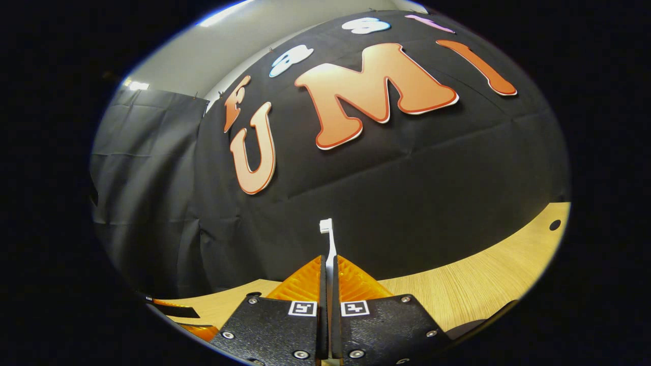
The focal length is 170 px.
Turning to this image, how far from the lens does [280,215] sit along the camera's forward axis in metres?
0.46

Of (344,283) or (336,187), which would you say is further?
(336,187)

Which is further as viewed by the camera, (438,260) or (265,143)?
(265,143)

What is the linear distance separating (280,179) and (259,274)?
0.47 meters

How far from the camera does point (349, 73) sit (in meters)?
0.31

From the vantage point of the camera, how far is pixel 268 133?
462 mm

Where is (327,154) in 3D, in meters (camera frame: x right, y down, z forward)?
(0.002, -0.085, 0.363)

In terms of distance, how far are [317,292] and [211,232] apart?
0.80 m

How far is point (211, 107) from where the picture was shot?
77.9 centimetres

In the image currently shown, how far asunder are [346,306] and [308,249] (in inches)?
14.96

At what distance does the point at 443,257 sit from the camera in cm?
25.5

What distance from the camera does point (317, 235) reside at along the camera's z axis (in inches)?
15.74

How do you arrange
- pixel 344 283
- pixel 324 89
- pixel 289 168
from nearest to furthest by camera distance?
pixel 344 283 < pixel 324 89 < pixel 289 168

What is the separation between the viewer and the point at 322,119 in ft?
1.17

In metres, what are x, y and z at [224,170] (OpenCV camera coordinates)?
(-0.475, -0.093, 0.642)

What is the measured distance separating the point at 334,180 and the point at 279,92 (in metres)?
0.38

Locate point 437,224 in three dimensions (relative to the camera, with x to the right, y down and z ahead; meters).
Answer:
(0.218, 0.084, 0.262)

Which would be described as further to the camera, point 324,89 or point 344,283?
point 324,89

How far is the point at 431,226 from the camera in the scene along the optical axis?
0.881 feet

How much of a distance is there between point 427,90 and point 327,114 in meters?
0.24

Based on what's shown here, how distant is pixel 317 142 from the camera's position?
0.37 m

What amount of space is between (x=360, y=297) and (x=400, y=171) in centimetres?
27.0

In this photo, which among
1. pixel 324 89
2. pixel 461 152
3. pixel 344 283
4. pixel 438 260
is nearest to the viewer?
pixel 344 283
